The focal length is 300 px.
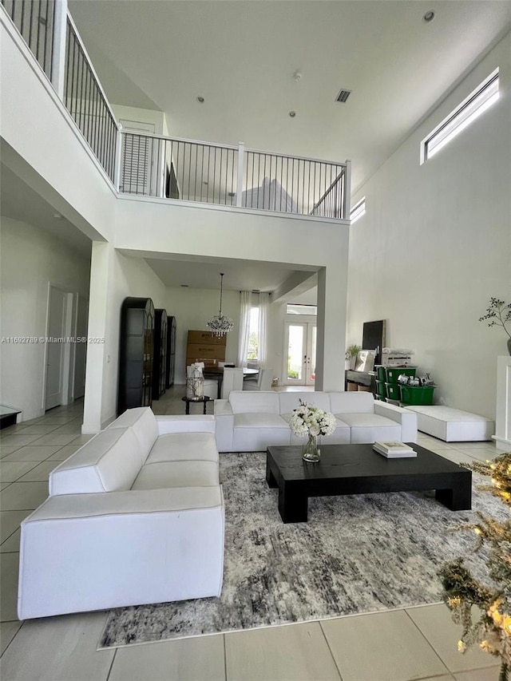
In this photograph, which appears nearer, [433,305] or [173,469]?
[173,469]

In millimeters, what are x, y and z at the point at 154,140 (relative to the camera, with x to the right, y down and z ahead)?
(-1838, -3647, 5422)

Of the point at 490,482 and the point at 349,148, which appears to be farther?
the point at 349,148

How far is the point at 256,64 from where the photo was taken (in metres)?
4.88

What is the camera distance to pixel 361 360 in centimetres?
778

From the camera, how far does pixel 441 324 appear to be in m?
5.41

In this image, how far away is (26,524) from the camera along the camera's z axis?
4.15 feet

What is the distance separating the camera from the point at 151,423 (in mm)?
2582

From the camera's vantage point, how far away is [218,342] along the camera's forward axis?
28.6 ft

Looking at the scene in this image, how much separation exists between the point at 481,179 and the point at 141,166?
5763 mm

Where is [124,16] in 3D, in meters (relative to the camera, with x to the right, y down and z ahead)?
(-1.85, -4.59, 4.21)

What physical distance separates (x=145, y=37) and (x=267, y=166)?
379cm

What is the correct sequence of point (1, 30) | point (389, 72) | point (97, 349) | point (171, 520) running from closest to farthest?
point (171, 520), point (1, 30), point (97, 349), point (389, 72)

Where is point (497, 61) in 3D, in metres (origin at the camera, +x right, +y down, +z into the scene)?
(3.65, -4.22, 4.50)

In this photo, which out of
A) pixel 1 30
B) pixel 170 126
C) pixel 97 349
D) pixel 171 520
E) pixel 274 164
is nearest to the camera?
pixel 171 520

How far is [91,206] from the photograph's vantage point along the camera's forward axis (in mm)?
3506

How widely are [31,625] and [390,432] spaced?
3412 mm

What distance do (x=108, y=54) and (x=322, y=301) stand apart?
5310 millimetres

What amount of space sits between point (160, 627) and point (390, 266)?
293 inches

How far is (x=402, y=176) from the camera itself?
6.68m

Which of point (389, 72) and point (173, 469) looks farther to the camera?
point (389, 72)

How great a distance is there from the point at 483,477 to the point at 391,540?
67.6 inches

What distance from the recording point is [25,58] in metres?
2.15
